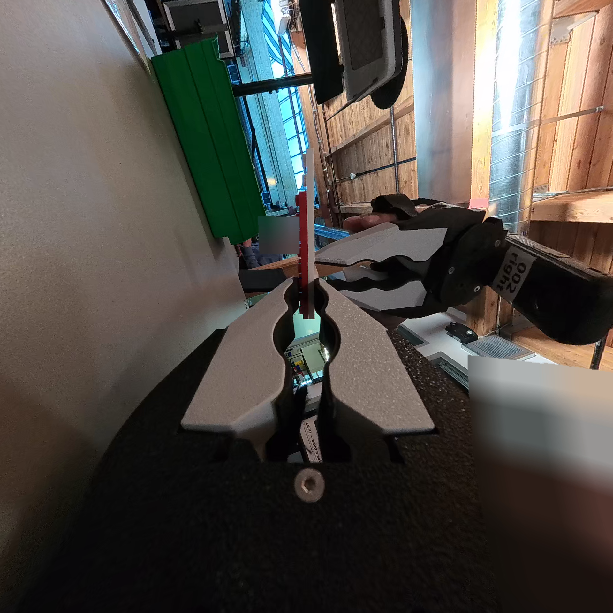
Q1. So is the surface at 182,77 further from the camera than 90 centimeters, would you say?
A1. no

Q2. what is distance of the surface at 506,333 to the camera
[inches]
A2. 103.1 inches, roughly.

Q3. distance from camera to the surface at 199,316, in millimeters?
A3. I'd say 219 millimeters.

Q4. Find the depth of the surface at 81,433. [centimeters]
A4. 7.0 centimeters from the camera.

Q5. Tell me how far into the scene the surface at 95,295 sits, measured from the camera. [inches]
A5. That's 3.7 inches.

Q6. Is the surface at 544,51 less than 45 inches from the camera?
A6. no

